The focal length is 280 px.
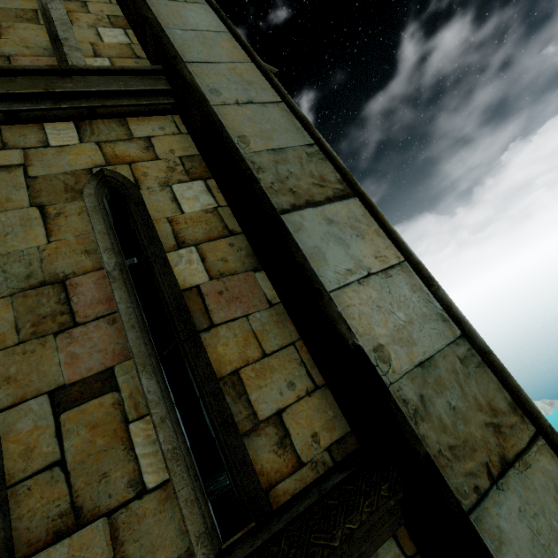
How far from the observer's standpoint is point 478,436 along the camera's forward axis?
1.33 metres

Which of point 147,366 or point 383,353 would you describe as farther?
point 147,366

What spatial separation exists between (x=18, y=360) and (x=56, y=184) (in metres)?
1.28

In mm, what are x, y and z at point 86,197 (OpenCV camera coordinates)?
(-1376, -582, 2024)

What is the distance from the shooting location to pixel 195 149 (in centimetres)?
259

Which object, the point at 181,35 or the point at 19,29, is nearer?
the point at 181,35

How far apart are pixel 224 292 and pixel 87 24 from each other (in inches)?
143

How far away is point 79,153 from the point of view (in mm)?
2247

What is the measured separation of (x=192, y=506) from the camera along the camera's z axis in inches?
53.0

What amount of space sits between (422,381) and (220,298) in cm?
128

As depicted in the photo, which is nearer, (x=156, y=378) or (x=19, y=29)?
(x=156, y=378)

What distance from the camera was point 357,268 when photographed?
1654 millimetres

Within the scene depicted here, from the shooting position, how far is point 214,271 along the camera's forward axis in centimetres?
202

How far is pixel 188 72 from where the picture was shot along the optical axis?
7.09ft

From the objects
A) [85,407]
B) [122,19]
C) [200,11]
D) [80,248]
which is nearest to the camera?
[85,407]

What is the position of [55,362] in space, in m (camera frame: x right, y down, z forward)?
(-1.20, 0.45, 1.53)

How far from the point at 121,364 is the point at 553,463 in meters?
2.24

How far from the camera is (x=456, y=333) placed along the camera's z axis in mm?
1594

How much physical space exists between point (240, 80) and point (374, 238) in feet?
5.74

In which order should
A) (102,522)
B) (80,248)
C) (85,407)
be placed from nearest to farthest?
1. (102,522)
2. (85,407)
3. (80,248)

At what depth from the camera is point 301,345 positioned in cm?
191

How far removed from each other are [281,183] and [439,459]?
1.69 meters

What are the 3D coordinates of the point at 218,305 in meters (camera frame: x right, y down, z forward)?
(-0.40, 0.18, 1.91)
